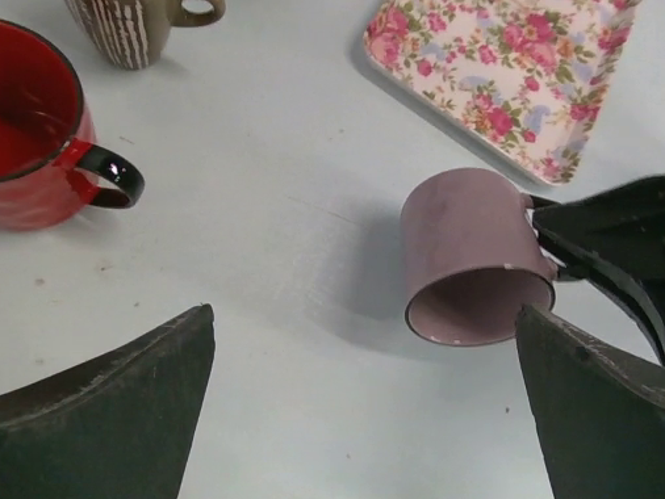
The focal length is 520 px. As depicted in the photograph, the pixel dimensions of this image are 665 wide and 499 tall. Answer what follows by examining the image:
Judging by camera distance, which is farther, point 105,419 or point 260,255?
point 260,255

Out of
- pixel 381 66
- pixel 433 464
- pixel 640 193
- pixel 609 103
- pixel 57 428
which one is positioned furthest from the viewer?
pixel 609 103

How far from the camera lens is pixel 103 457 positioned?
91mm

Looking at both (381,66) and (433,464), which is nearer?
(433,464)

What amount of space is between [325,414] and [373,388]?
0.038 metres

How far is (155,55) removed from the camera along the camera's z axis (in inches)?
14.26

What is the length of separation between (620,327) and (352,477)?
0.865 ft

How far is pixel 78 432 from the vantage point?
0.274 feet

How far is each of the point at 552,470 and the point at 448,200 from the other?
20.9 cm

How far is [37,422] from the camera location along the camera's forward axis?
0.074m

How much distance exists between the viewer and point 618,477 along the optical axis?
0.085 m

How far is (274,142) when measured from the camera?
1.253 feet

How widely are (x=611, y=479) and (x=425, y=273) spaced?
0.205 m

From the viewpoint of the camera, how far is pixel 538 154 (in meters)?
0.443

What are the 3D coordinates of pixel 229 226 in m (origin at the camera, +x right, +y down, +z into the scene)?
(-0.070, -0.016, 0.357)

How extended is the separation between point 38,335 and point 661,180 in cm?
36.0

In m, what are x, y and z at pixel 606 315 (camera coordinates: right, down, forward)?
(0.234, 0.057, 0.420)

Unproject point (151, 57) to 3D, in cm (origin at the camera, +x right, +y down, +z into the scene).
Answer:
(-12.1, -13.0, 35.7)

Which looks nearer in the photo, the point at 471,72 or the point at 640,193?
the point at 640,193

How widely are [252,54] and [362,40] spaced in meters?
0.086

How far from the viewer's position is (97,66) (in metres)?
0.363

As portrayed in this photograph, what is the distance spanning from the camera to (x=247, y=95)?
0.387m

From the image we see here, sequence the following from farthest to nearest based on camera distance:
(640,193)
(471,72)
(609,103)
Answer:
1. (609,103)
2. (471,72)
3. (640,193)
